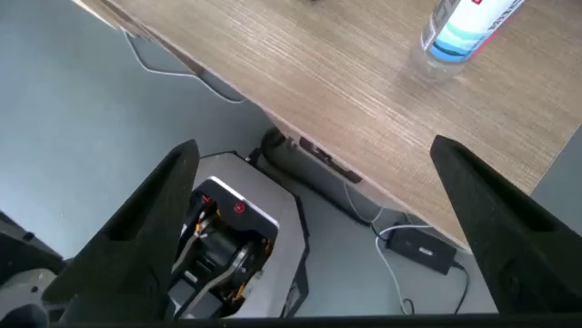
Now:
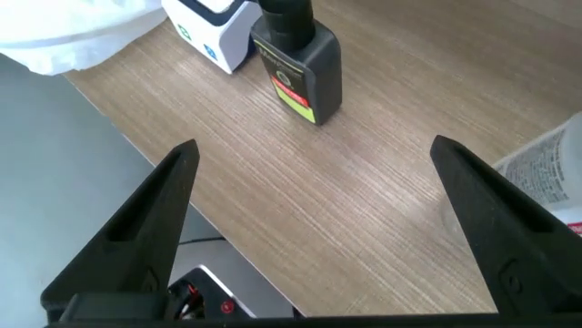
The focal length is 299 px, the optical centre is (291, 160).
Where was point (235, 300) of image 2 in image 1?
[246, 202]
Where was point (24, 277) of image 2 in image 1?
[48, 212]
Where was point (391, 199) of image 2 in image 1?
[374, 52]
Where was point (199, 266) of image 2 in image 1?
[211, 178]
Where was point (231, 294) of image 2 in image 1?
[242, 198]
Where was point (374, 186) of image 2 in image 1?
[360, 43]
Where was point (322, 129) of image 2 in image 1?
[317, 4]
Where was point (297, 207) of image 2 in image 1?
[302, 66]
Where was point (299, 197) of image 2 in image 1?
[303, 58]
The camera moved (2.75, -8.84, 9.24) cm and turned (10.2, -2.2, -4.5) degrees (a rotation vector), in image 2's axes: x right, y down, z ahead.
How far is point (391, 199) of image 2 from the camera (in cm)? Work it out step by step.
Same point in image 1: (374, 52)
Lens distortion: small
With the camera's turn undone = (374, 52) rotated by (-10.2, 2.2, 4.5) degrees = (388, 115)
Shift in y = 115 − 199 = -84 px
Pixels from centre = 115 − 160 = -45 px
Depth = (focal length × move down − pixels from centre × move ahead) ÷ shift = (299 × (-8.84) − (-45) × 9.24) ÷ (-84) = (-2643.16 − (-415.8)) ÷ (-84) = -2227.36 ÷ (-84) = 26.5 cm
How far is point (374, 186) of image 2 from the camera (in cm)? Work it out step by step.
Same point in image 1: (360, 43)
Lens distortion: small
With the camera's turn undone = (360, 43) rotated by (-10.2, 2.2, 4.5) degrees = (375, 106)
Shift in y = 106 − 186 = -80 px
Pixels from centre = 106 − 160 = -54 px
Depth = (focal length × move down − pixels from centre × move ahead) ÷ shift = (299 × (-8.84) − (-54) × 9.24) ÷ (-80) = (-2643.16 − (-498.96)) ÷ (-80) = -2144.2 ÷ (-80) = 26.8 cm
